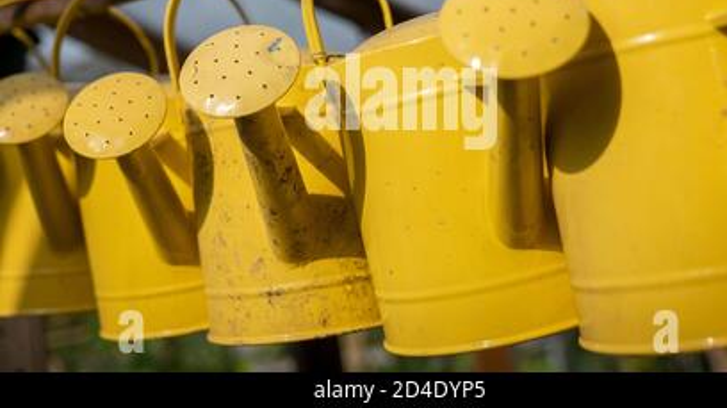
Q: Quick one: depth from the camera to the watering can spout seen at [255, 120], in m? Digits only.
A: 1.31
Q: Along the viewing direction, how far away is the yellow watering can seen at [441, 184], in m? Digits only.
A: 1.28
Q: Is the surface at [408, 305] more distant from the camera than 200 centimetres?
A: No.
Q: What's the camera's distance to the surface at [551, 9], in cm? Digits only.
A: 115
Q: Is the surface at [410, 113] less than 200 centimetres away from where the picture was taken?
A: Yes.
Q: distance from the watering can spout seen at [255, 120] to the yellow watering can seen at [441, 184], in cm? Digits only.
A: 15
